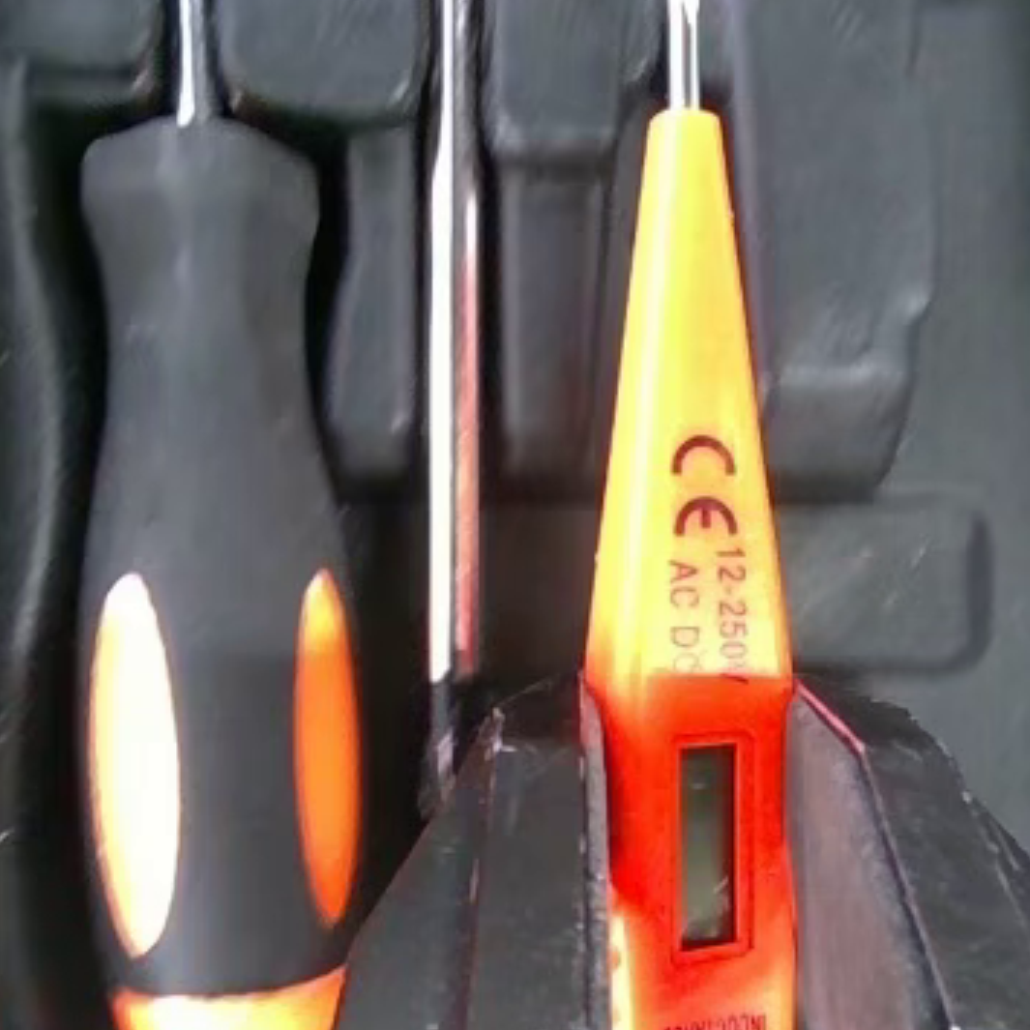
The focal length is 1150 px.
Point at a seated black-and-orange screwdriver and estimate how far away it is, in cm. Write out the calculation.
Position in the image: (216, 738)
Edges: (90, 525), (334, 514)
Size in pixels = sqrt((334 - 90)**2 + (525 - 514)**2) = 244 px
True size ~ 2.0 cm
Distance = focal length * true size / size in pixels = 1150 * 2.0 / 244 = 9.4 cm
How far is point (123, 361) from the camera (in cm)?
9.4
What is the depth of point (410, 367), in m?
0.10
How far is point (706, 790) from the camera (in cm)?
9.5
